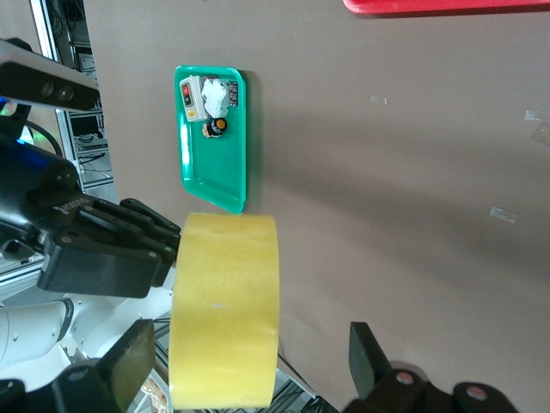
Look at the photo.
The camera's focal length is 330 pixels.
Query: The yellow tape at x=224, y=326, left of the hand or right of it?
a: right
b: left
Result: b: left
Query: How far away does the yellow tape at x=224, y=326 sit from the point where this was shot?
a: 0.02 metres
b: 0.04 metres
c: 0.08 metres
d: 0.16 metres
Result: d: 0.16 metres
